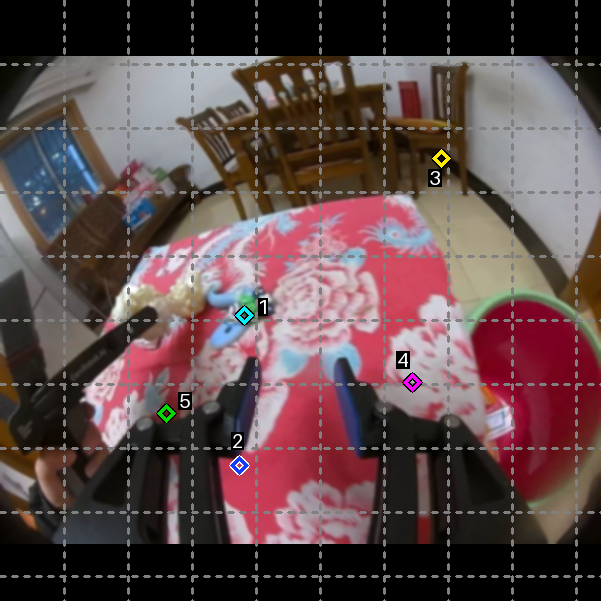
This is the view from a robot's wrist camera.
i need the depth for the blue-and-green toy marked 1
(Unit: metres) approx. 0.224 m
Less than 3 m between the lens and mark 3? yep
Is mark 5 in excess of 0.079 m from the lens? yep
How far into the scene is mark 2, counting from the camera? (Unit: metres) approx. 0.148 m
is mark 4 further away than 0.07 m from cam yep
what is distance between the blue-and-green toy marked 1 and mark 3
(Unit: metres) approx. 2.012 m
